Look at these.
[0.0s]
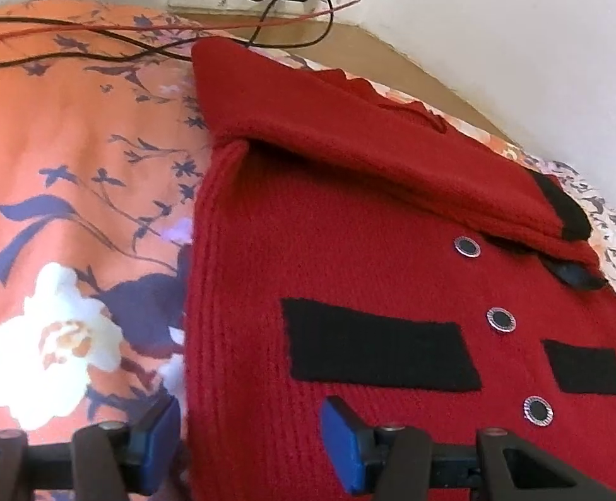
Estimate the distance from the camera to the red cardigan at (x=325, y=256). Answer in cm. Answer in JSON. {"estimate_cm": 27.3}
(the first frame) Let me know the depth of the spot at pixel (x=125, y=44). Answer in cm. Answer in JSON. {"estimate_cm": 37.6}
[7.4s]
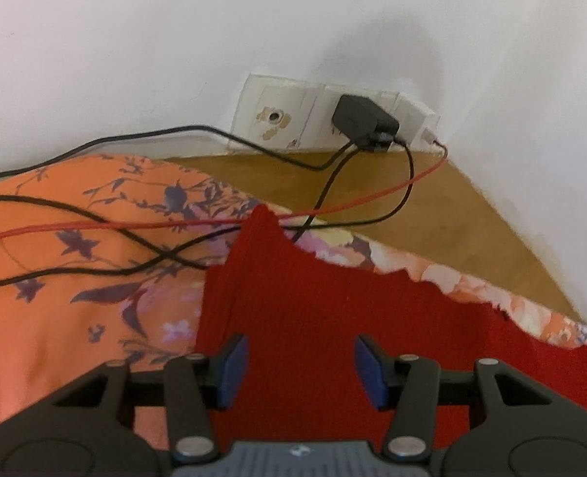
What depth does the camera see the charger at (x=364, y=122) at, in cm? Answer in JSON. {"estimate_cm": 37.8}
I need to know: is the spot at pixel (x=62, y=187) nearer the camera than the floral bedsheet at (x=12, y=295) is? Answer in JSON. {"estimate": false}
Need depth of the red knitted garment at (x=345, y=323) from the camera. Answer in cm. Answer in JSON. {"estimate_cm": 25.4}
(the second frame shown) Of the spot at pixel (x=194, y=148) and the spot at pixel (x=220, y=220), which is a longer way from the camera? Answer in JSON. {"estimate": "spot at pixel (x=194, y=148)"}
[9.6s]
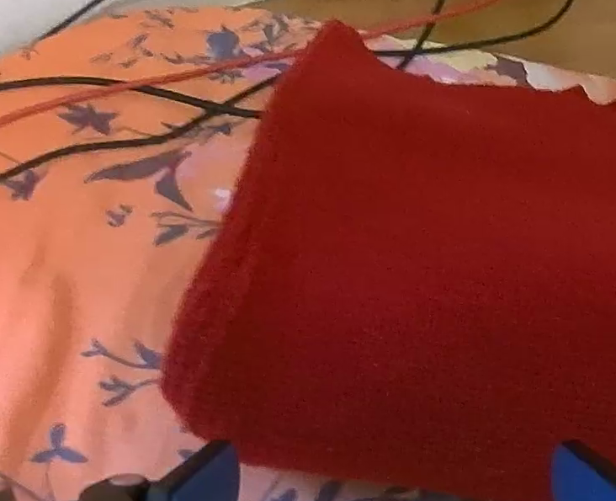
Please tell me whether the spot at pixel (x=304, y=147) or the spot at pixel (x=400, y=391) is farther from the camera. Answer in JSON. {"estimate": "spot at pixel (x=304, y=147)"}
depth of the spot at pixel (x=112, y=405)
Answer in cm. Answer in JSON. {"estimate_cm": 22.7}
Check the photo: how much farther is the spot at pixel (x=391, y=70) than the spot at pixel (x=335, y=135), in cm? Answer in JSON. {"estimate_cm": 5.0}
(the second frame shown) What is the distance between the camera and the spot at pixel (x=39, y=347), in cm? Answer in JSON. {"estimate_cm": 17.9}
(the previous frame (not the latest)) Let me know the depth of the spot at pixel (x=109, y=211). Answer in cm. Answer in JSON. {"estimate_cm": 25.8}
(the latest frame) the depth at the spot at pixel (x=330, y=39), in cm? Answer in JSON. {"estimate_cm": 31.2}
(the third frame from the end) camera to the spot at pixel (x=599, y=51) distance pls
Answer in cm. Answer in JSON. {"estimate_cm": 57.0}
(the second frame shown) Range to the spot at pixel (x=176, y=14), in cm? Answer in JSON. {"estimate_cm": 24.5}
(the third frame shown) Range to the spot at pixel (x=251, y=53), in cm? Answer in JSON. {"estimate_cm": 35.6}
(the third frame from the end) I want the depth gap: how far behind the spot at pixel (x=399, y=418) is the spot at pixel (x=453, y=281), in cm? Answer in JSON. {"estimate_cm": 10.2}
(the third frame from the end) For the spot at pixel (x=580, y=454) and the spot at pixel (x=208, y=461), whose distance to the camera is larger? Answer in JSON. {"estimate": "spot at pixel (x=580, y=454)"}
